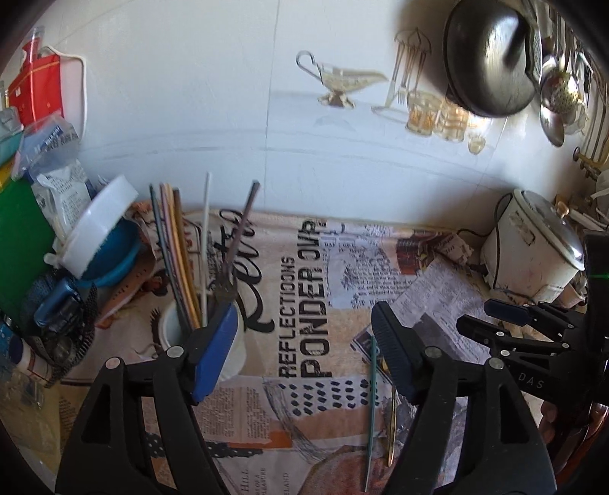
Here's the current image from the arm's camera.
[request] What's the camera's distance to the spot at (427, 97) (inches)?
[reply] 10.9 inches
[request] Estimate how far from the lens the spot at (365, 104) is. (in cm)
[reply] 29.4 centimetres
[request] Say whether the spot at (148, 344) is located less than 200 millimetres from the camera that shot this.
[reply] no
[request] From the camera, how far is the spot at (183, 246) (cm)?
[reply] 22.4 centimetres
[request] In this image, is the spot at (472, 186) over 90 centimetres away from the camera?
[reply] no
